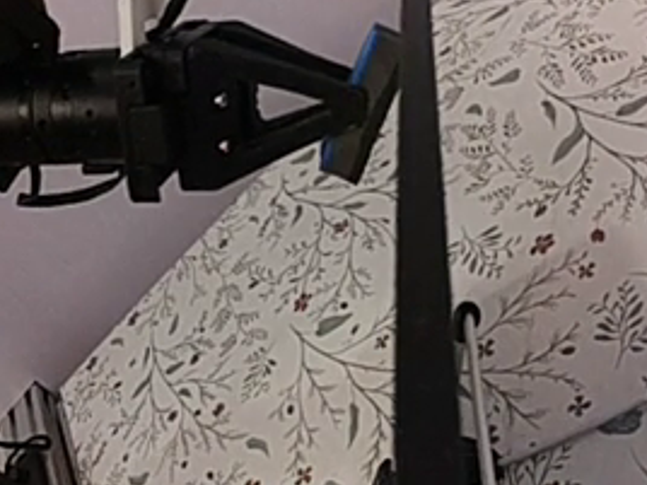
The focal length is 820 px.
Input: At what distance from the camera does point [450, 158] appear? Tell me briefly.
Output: The distance between the lens and point [450, 158] is 63.6 cm.
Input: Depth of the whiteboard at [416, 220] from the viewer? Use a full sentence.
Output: The photo places the whiteboard at [416, 220] at a depth of 10.0 cm.
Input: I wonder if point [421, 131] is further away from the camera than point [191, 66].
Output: no
